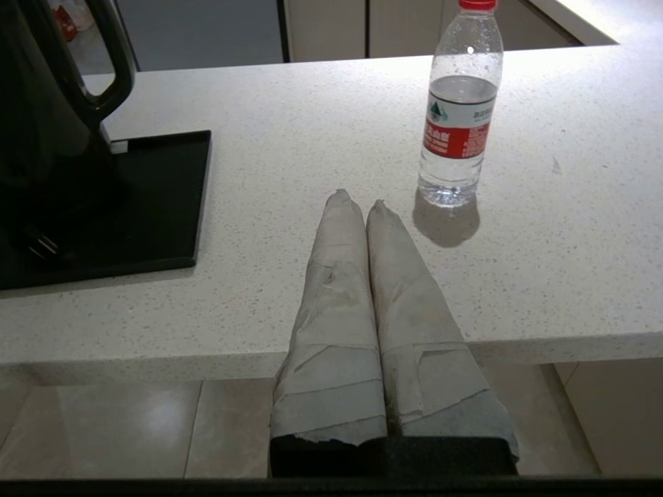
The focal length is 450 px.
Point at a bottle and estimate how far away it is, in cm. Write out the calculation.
Pixel: (459, 117)
Edge pixels: (426, 102), (493, 110)
Size in the image = sqrt((493 - 426)^2 + (110 - 102)^2) = 67 px
Actual size ≈ 5.9 cm
Distance = focal length * actual size / size in the image = 450 * 5.9 / 67 = 39.6 cm
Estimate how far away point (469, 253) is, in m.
0.413
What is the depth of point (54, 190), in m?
0.444
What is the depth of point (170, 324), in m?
0.372
